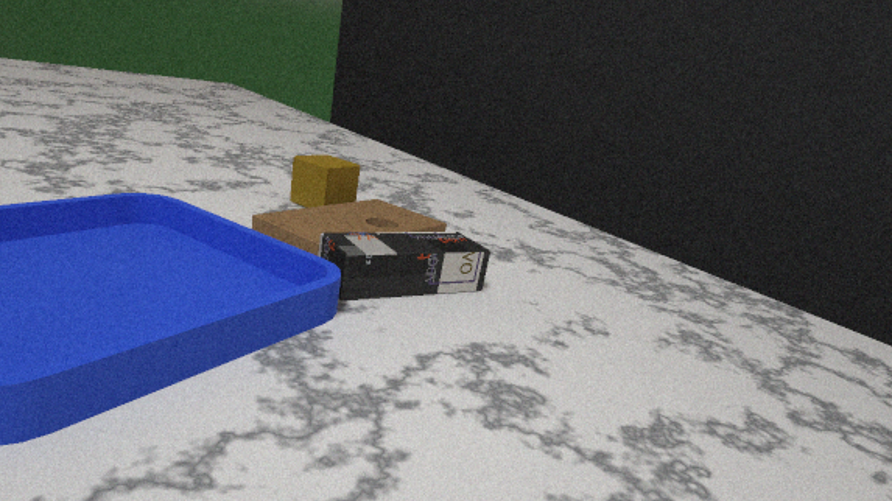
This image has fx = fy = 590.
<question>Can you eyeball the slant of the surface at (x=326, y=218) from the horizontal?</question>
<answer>0°.</answer>
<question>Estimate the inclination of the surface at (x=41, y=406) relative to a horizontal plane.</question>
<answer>90°.</answer>
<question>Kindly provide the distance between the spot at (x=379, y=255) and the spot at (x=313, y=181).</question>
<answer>16.3 cm.</answer>
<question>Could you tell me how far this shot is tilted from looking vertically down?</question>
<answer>73°.</answer>
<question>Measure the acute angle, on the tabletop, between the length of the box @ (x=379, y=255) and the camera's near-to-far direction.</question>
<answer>54°.</answer>
